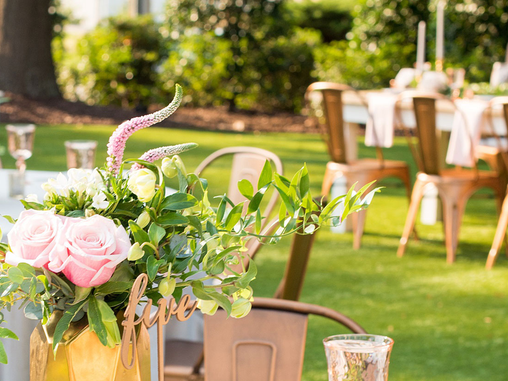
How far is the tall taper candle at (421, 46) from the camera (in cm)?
1253.2
